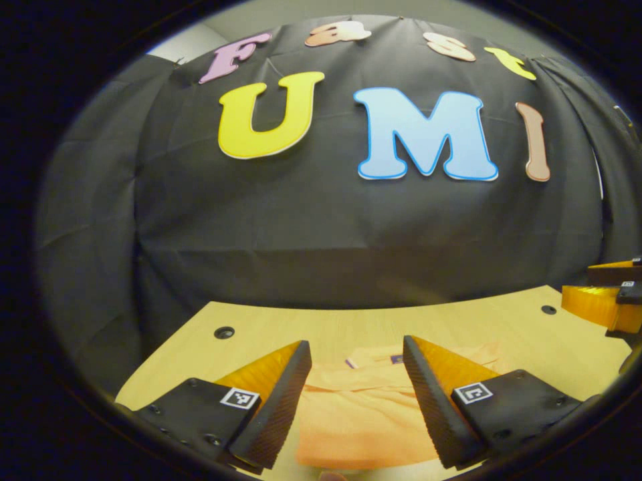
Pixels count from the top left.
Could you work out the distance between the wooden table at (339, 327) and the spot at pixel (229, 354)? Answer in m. About 0.273 m apart.
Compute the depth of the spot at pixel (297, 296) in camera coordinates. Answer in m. 0.587 m.
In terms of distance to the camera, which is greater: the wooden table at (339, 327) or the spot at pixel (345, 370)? The wooden table at (339, 327) sits farther back.
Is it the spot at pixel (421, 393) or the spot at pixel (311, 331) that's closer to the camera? Closer: the spot at pixel (421, 393)
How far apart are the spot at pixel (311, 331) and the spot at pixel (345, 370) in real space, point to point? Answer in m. The distance is about 0.156 m.
